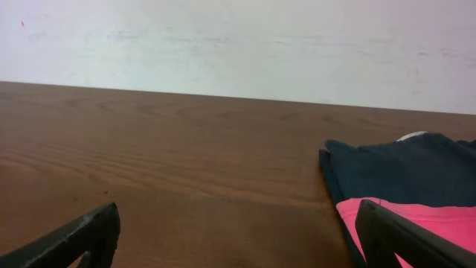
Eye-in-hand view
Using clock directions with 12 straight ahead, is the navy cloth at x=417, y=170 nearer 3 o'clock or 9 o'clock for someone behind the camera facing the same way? 3 o'clock
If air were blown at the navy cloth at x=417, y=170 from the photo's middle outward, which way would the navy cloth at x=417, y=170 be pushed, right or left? right
